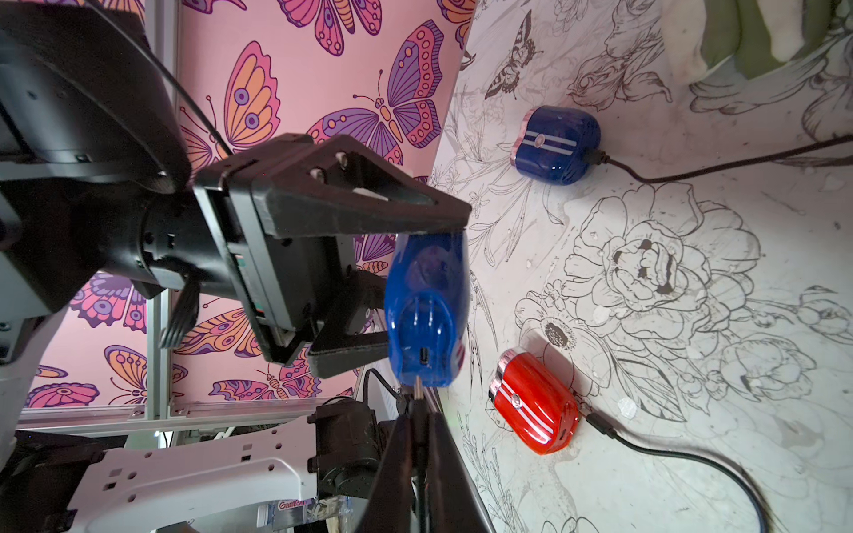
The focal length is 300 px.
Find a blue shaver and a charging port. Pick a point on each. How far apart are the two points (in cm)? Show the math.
Blue shaver: at (425, 300), depth ≈ 10.2 cm
Charging port: at (424, 356), depth ≈ 10.7 cm
Difference in the image plane ≈ 1.9 cm
Depth difference = 10.7 − 10.2 = 0.5 cm
Distance = √(difference in the image plane² + depth difference²) = √(1.9² + 0.5²) = 2.0 cm
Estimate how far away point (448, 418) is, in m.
0.376
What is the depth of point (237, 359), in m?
0.611
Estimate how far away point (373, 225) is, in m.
0.114
